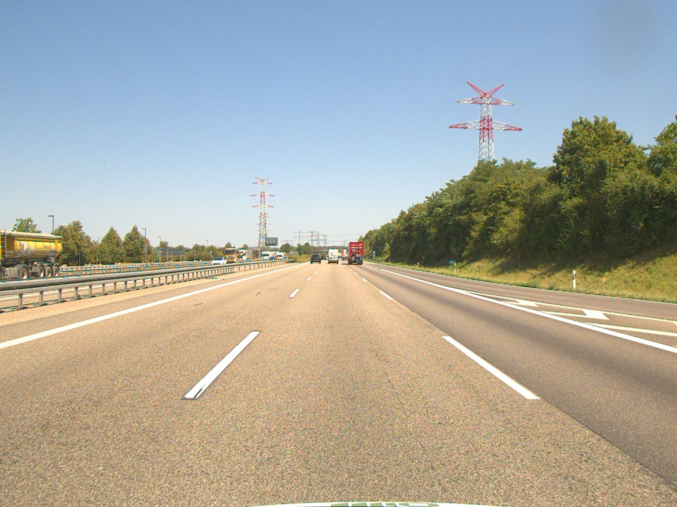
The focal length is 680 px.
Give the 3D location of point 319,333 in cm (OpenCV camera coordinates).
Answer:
(-37, 153, 1374)

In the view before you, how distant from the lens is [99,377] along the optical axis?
8444 mm

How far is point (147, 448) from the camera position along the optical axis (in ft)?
17.8

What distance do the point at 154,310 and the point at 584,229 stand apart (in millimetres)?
33389

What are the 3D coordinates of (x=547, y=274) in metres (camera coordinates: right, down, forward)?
(13.87, 1.34, 45.10)

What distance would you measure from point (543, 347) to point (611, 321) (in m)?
6.29

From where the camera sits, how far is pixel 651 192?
37175 millimetres

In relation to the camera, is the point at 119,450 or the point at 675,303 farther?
the point at 675,303

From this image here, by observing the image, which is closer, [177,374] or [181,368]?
[177,374]

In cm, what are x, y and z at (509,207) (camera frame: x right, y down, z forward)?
(1671, -433, 6669)

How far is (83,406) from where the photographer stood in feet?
22.8

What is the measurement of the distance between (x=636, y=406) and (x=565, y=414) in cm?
103

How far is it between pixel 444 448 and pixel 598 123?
50318mm

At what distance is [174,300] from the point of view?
23113 millimetres

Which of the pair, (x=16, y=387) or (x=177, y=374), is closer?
(x=16, y=387)

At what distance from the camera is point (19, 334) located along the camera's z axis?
12.9m

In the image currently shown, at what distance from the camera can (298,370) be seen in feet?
30.3

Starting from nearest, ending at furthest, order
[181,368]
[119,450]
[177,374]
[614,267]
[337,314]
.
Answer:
[119,450] < [177,374] < [181,368] < [337,314] < [614,267]

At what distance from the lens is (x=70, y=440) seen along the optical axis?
18.6 ft

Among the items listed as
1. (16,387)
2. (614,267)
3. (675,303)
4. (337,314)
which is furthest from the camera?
(614,267)

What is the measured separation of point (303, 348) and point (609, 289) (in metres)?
24.8

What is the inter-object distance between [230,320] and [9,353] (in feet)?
20.3

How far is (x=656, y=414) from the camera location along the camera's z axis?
684 cm
